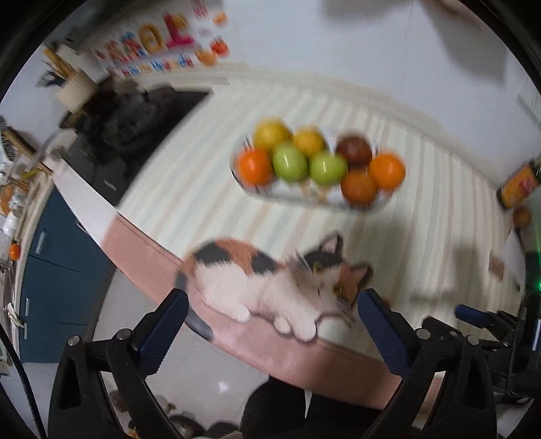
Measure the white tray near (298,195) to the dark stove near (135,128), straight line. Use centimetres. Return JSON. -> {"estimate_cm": 47.6}
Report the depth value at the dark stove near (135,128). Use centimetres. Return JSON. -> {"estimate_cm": 42.2}
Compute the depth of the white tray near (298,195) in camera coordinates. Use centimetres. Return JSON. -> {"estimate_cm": 32.2}
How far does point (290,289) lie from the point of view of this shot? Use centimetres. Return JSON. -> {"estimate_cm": 28.6}
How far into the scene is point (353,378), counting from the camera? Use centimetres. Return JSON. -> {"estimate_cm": 22.9}
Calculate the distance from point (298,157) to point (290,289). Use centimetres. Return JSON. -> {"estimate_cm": 19.2}
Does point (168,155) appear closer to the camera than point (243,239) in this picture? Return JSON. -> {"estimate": false}
